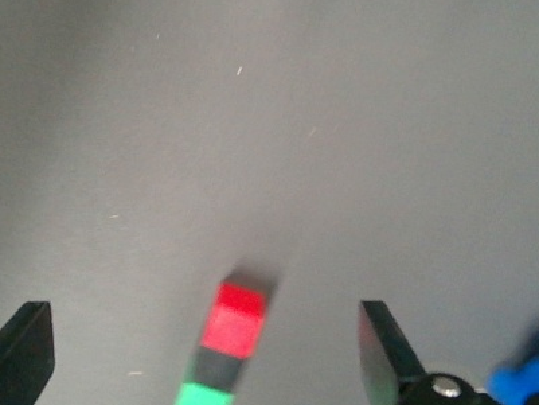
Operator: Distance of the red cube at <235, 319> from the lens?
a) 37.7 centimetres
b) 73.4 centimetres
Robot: a) 37.7 centimetres
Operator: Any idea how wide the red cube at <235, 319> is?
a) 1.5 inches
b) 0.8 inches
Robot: a) 1.5 inches
